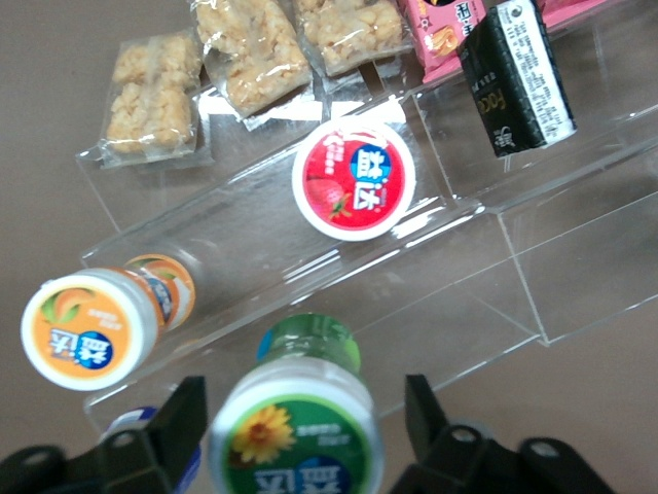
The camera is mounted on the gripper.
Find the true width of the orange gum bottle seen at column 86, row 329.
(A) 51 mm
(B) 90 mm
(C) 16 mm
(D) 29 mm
(A) 51 mm

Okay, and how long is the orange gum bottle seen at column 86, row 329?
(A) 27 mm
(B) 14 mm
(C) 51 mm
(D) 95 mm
(D) 95 mm

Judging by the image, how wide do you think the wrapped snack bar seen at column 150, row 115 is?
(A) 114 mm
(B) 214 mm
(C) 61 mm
(C) 61 mm

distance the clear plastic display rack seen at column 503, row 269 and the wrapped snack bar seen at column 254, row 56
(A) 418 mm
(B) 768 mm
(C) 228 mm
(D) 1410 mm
(C) 228 mm

